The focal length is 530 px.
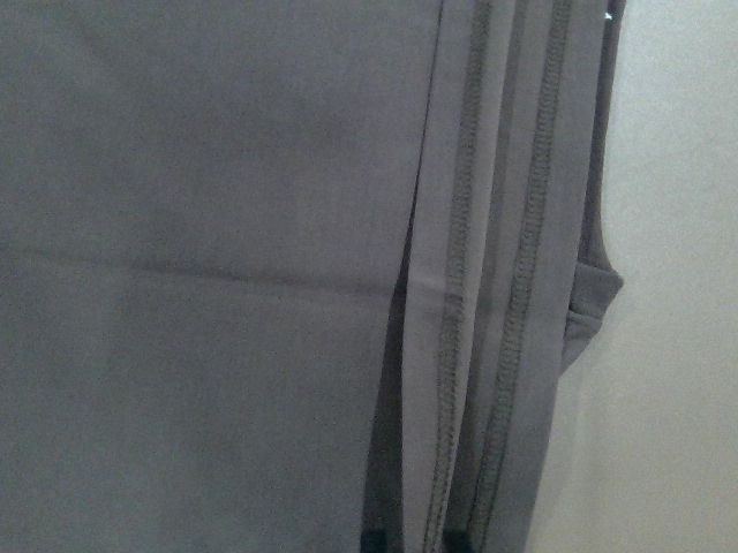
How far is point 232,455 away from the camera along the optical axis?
181mm

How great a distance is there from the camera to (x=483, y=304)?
19.9 cm

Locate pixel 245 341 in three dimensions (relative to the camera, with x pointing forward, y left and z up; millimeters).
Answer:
(189, 45, -24)

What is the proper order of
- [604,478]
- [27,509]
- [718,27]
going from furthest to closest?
1. [718,27]
2. [604,478]
3. [27,509]

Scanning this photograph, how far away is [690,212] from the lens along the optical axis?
214 mm

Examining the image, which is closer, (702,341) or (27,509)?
(27,509)

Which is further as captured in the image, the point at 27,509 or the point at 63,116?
the point at 63,116

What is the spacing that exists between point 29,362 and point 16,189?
0.206ft

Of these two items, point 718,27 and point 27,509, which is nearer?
point 27,509

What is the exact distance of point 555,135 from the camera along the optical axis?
212mm

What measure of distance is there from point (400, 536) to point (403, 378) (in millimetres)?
51

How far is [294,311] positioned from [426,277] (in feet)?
0.162

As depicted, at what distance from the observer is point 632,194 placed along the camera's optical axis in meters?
0.213

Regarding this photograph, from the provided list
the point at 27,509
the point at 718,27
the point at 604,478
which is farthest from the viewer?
the point at 718,27

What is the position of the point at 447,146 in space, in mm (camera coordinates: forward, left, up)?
(208, -30, 50)

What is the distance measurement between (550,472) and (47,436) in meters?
0.174

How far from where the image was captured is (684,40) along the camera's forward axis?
0.226 m

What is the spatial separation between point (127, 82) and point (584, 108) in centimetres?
17.9

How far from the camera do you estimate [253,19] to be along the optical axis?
21.1cm

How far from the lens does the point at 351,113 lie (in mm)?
208

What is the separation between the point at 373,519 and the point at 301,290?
3.23 inches

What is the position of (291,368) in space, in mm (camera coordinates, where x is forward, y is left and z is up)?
(189, 28, -33)

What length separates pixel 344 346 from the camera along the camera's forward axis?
0.192 metres
